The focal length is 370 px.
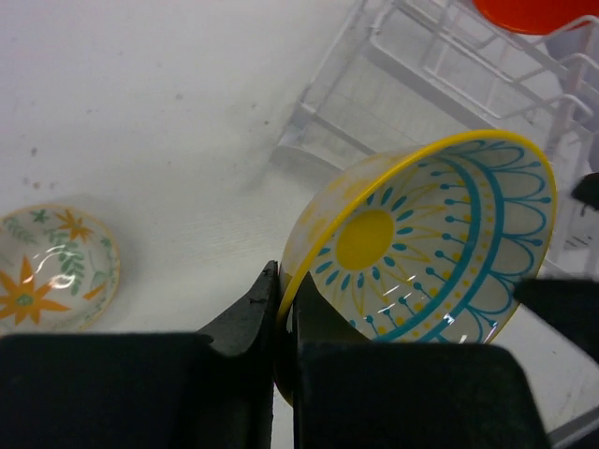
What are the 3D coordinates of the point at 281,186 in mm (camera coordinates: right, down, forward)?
(-30, -51, 453)

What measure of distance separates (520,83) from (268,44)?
16.68 inches

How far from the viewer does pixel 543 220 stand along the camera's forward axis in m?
0.142

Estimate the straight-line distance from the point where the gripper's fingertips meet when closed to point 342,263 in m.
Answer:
0.033

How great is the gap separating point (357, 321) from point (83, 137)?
0.378 m

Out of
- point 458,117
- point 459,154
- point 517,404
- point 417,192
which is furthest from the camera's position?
point 458,117

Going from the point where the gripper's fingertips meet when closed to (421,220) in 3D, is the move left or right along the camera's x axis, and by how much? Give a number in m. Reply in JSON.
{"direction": "right", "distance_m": 0.062}

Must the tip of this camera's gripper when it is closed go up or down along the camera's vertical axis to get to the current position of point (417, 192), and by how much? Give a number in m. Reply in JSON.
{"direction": "up", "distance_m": 0.040}

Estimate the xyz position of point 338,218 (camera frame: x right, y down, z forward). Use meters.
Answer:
(0.008, -0.002, 0.095)

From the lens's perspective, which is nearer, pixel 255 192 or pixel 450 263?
pixel 450 263

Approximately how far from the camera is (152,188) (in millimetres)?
409

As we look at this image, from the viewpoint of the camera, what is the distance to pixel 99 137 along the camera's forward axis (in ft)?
1.320

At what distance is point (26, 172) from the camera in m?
0.376

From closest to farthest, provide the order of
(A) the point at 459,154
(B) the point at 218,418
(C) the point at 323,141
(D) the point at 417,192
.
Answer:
(B) the point at 218,418 < (A) the point at 459,154 < (D) the point at 417,192 < (C) the point at 323,141

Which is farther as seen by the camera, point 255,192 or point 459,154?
point 255,192

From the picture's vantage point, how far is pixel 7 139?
0.377 meters

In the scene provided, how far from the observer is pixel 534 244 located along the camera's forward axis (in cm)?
14.9

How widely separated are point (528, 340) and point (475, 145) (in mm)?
507

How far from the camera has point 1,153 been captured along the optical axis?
373 mm

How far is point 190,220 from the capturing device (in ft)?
1.359

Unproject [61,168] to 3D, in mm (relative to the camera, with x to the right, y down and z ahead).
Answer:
(-261, -63, 386)

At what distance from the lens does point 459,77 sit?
0.568 m

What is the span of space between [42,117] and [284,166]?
10.63 inches

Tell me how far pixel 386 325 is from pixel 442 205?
64 mm

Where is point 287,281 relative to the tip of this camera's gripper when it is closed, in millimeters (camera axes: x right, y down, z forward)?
(3, -9, -41)

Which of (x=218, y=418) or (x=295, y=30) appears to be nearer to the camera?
(x=218, y=418)

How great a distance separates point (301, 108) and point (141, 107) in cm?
19.8
